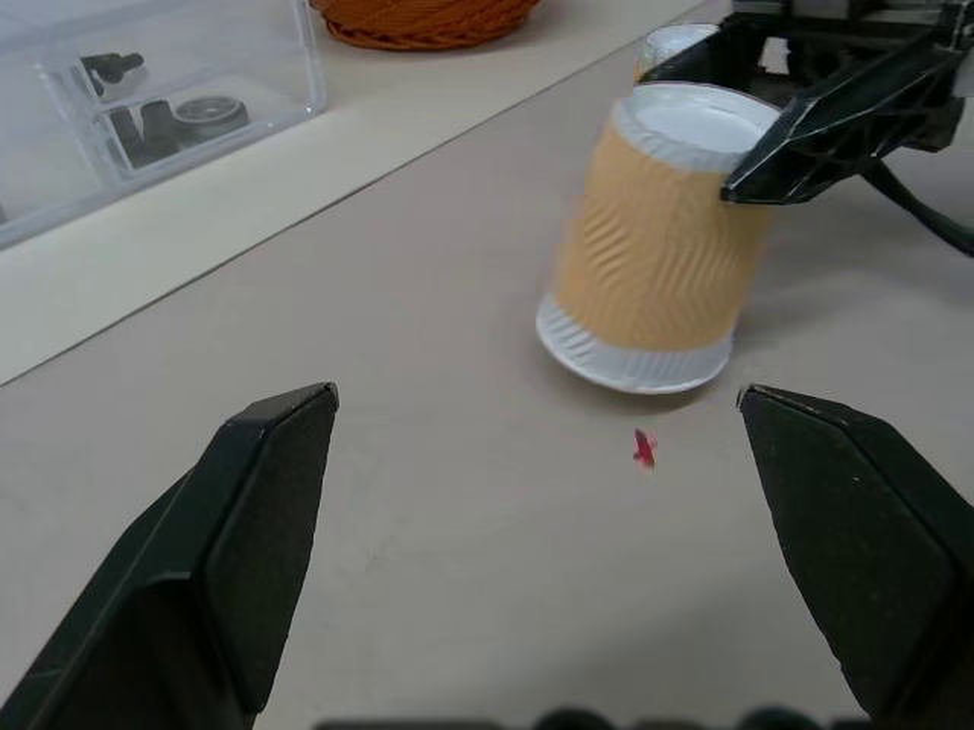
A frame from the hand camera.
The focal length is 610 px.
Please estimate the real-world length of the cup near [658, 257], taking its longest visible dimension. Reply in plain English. Estimated 0.105 metres.
